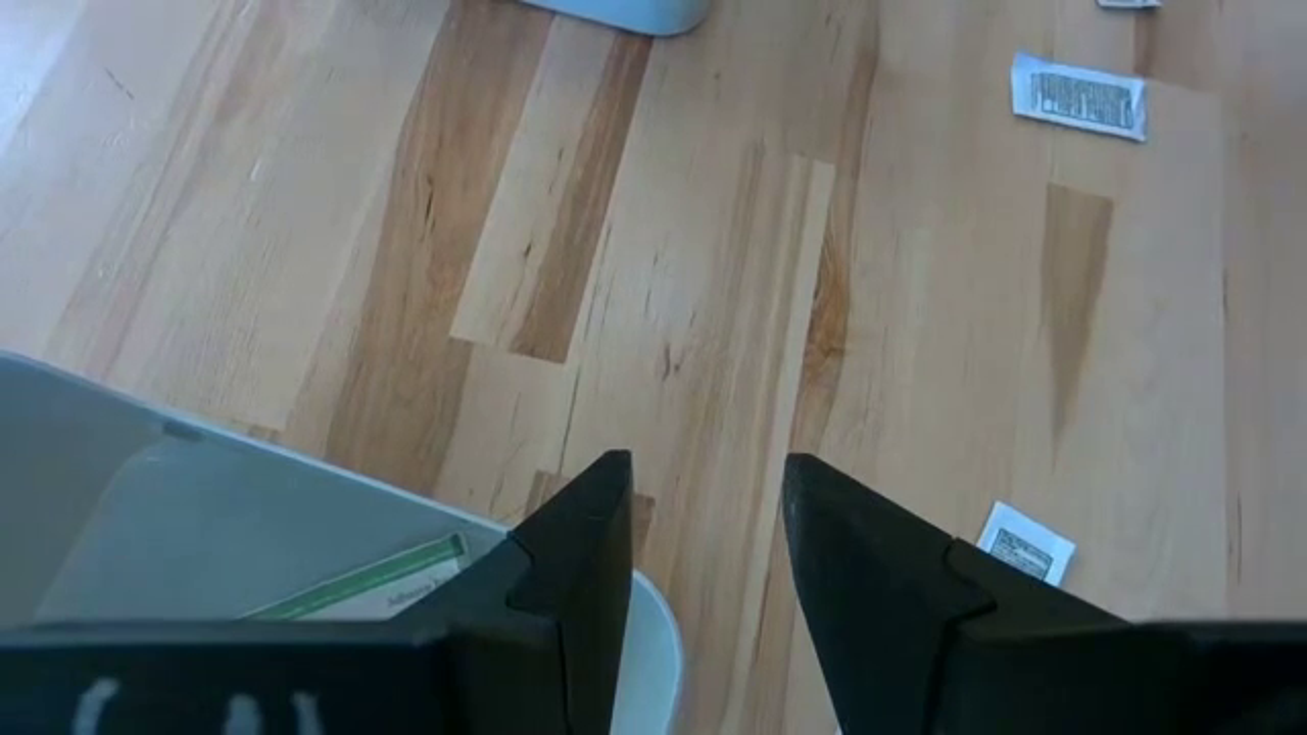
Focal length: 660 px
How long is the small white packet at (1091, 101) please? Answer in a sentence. That's around 7 cm.
